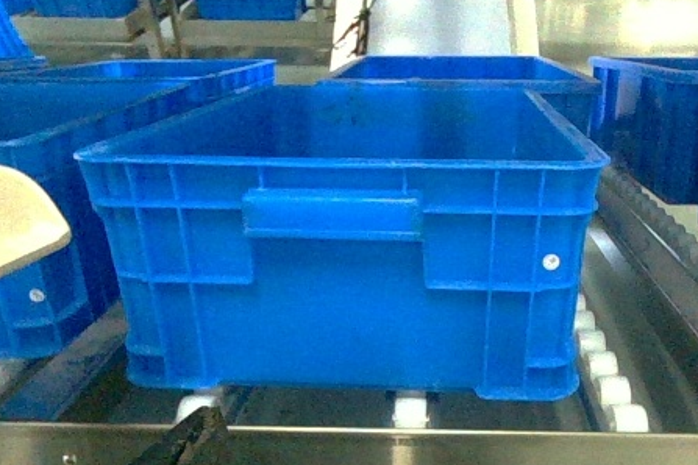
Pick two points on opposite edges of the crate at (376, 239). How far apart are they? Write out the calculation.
Real size ≈ 29.2 cm
Endpoints: (107, 229), (581, 247)
Size in pixels = sqrt((581 - 107)^2 + (247 - 229)^2) = 474 px
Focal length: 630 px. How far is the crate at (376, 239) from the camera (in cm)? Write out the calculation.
Distance from the camera = focal length * real size / size in pixels = 630 * 29.2 / 474 = 38.8 cm
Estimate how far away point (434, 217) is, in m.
0.370
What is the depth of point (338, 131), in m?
0.778
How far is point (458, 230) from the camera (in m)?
0.373
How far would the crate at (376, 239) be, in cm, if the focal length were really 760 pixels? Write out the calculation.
Distance from the camera = focal length * real size / size in pixels = 760 * 29.2 / 474 = 46.8 cm
